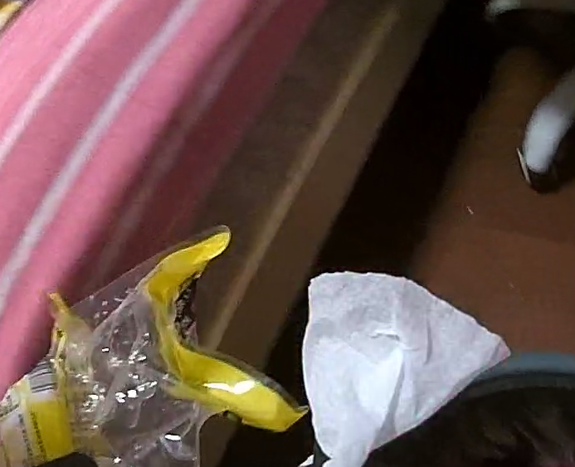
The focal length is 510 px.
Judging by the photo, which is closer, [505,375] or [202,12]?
[505,375]

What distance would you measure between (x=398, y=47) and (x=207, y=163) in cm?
33.9

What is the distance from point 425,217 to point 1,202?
55.9 centimetres

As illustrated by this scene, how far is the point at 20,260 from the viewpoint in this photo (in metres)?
0.35

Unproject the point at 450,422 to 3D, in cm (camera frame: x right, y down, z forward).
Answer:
(10.7, 12.3, 30.9)

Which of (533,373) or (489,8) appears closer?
(533,373)

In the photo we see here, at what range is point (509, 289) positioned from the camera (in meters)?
0.60

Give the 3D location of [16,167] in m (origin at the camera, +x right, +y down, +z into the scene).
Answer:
(-0.215, -0.059, 0.364)

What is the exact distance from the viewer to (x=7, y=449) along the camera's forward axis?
6.39 inches

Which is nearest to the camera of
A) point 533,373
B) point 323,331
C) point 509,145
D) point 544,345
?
point 323,331

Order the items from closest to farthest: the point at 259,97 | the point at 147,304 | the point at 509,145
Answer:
1. the point at 147,304
2. the point at 259,97
3. the point at 509,145

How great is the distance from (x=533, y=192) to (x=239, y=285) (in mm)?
438

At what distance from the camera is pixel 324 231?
0.56 metres

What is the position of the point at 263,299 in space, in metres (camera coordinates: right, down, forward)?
(-0.024, 0.065, 0.503)

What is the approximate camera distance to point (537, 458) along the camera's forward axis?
0.39 meters

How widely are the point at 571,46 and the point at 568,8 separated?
0.13 m

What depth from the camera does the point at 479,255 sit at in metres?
0.65

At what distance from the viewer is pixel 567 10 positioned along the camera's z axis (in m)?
0.65

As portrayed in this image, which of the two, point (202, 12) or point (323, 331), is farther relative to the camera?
point (202, 12)

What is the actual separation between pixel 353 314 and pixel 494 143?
0.71 m

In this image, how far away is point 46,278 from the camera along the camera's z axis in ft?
1.14

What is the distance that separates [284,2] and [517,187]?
16.39 inches

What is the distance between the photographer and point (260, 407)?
0.17 m
